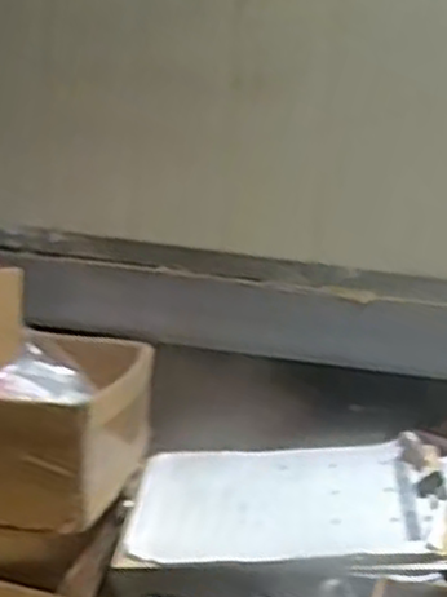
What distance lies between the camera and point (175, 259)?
105.3 centimetres

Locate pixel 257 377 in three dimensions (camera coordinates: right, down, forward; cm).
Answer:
(3.9, 9.1, 109.9)

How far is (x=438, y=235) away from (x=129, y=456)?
392 millimetres

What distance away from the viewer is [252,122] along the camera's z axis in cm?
102.9

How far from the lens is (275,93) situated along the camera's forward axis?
1018 mm

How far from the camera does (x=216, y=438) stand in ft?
3.645

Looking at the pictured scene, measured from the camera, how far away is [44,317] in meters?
1.058

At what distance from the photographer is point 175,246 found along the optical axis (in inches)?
41.61

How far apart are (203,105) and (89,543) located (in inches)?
18.30

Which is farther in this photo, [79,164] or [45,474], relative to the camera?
[79,164]

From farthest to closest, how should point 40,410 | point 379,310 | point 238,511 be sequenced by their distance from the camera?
point 379,310
point 238,511
point 40,410

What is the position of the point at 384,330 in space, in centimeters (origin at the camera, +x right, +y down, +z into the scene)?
(17.3, 3.4, 103.0)

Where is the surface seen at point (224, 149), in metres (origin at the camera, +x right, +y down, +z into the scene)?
(0.002, -0.156, 1.043)

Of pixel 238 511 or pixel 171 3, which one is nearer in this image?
pixel 238 511

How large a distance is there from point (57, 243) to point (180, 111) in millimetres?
189

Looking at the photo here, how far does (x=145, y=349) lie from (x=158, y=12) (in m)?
0.344

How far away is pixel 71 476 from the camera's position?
32.96 inches

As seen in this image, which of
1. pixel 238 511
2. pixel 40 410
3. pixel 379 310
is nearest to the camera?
pixel 40 410

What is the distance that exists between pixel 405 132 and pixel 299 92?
116mm

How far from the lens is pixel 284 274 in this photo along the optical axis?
40.84 inches

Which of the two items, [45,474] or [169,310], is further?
[169,310]

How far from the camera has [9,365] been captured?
1.000 meters

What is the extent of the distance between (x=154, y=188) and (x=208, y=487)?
0.328 metres
